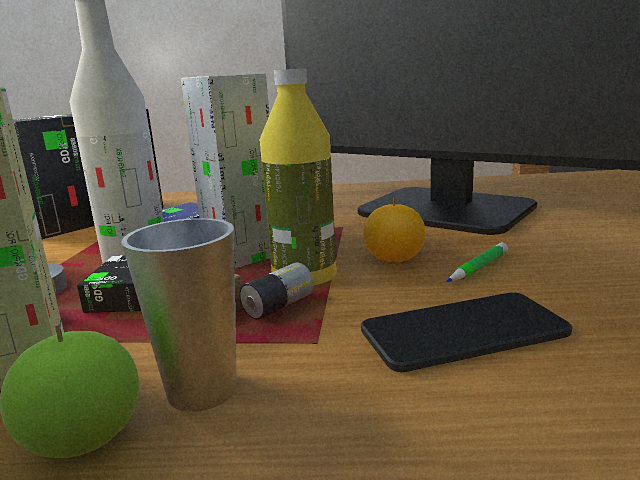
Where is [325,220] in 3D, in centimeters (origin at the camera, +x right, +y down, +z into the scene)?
(0.5, -1.9, 49.1)

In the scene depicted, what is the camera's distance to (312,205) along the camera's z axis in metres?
0.477

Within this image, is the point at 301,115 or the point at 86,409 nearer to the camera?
the point at 86,409

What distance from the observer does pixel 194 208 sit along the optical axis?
27.90 inches

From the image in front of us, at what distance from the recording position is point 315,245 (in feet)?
1.607

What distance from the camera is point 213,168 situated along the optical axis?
0.532m

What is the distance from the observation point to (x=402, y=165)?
3.860 m

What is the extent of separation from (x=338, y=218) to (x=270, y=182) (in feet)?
0.861

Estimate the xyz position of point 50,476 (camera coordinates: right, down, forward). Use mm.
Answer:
(-147, 129, 275)

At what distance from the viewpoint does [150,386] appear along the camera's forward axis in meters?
0.352

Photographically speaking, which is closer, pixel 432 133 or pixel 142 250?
pixel 142 250

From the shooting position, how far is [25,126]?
0.670m

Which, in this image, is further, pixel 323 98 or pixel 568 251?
pixel 323 98

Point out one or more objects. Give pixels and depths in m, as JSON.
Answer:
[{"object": "cup", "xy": [188, 306], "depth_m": 0.293}, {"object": "bottle", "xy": [298, 181], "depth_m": 0.467}]

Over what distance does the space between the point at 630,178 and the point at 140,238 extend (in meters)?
0.851

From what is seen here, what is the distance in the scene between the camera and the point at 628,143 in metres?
0.571

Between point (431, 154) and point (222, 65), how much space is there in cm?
303.2

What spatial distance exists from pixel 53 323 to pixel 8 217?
0.086 m
